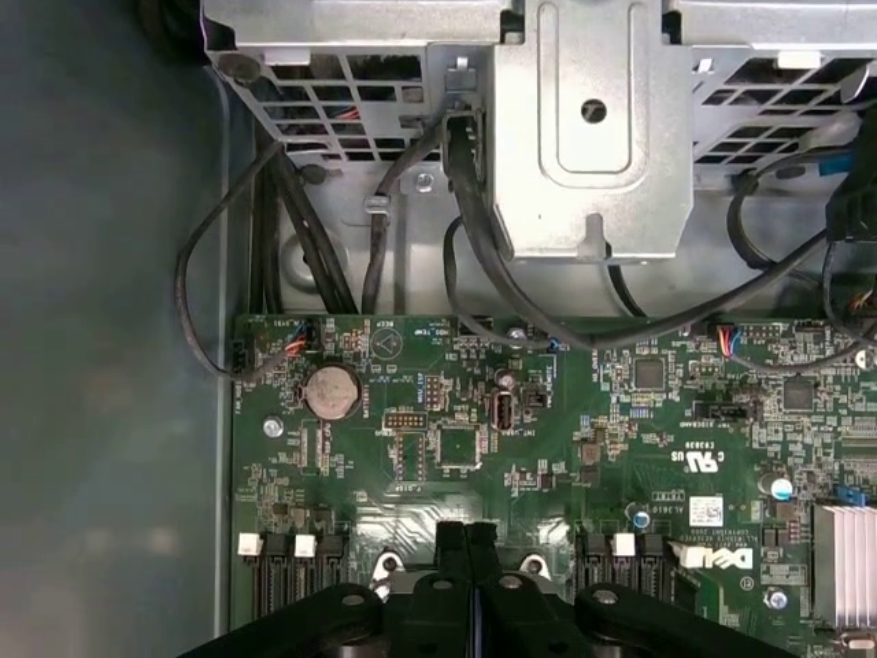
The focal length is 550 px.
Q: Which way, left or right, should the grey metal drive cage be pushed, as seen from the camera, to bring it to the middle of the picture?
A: left
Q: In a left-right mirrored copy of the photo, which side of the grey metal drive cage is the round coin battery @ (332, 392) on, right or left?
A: right
